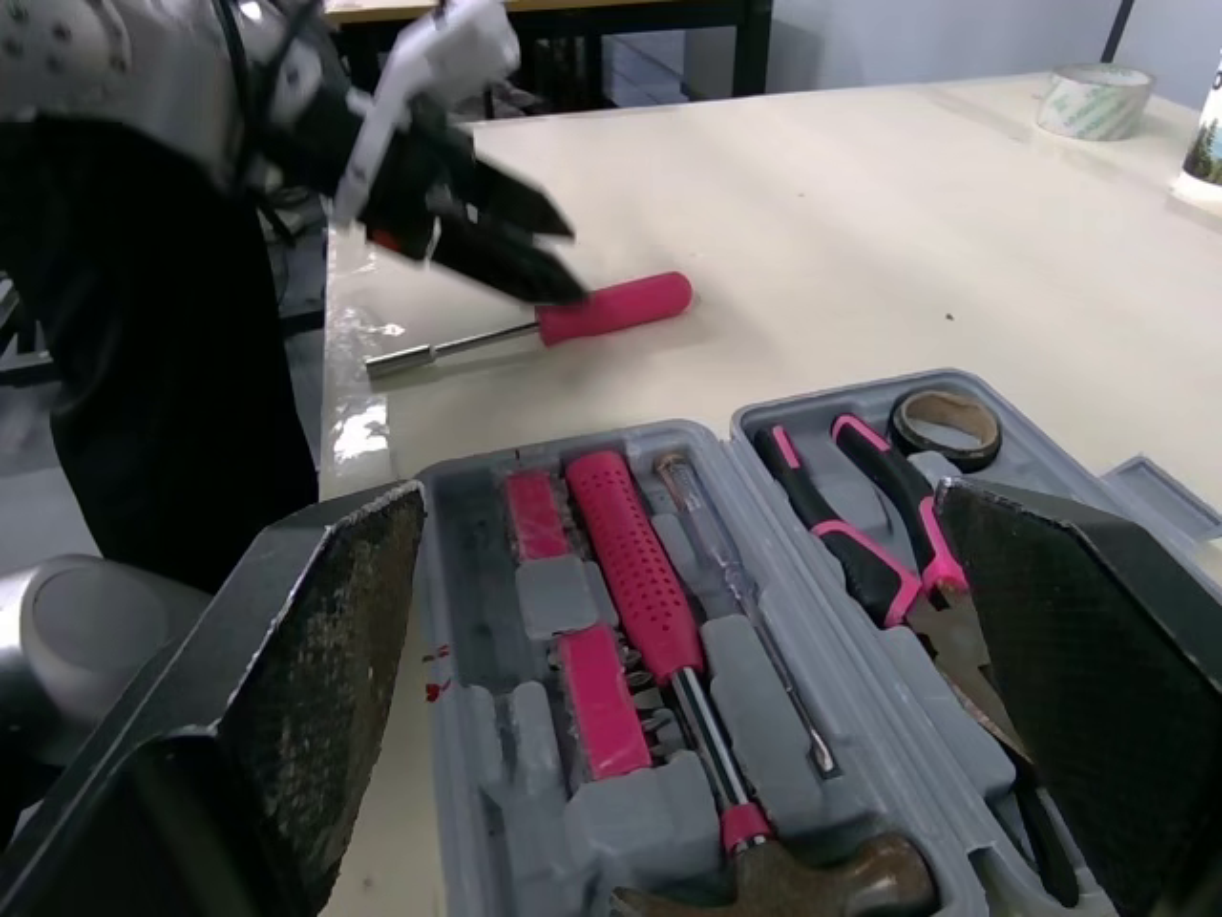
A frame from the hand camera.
**If the tape roll located at 1096,100 stays put and the screwdriver located at 655,297 is nudged sideways toward it, is the screwdriver located at 655,297 nudged left or right?**
right

**Would a depth camera at this viewpoint give the tape roll located at 1096,100 a lesser depth reading than the pink perforated handle located at 646,593?**
no

**If you widened the canvas to add room next to the screwdriver located at 655,297 on the side away from the tape roll located at 1096,100, which edge would you extend, right or left?**
left

**Is the claim 'the screwdriver located at 655,297 is nearer the camera than the pink perforated handle located at 646,593' true?**
no

**If both were the same real size, which would look smaller in the photo: the screwdriver located at 655,297 or the tape roll located at 1096,100?**
the tape roll

